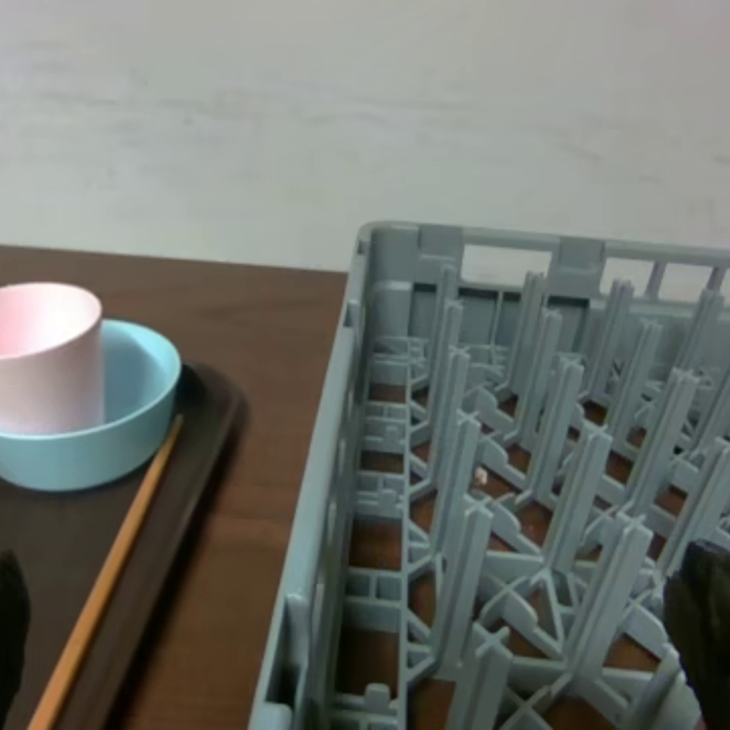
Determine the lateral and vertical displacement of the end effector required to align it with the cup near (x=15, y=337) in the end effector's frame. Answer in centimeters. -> Left 17.2 cm and down 6.1 cm.
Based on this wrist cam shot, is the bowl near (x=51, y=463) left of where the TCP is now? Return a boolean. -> True
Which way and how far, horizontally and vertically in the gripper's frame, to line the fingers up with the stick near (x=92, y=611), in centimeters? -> Left 10.4 cm and down 14.0 cm.
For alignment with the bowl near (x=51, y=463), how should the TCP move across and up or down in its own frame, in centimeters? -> Left 14.2 cm and down 10.9 cm.
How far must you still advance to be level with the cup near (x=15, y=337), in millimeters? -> Approx. 248 mm.
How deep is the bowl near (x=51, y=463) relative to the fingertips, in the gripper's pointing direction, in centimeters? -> Approx. 20.1 cm.
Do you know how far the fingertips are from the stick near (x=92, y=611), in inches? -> Approx. 8.7 in.
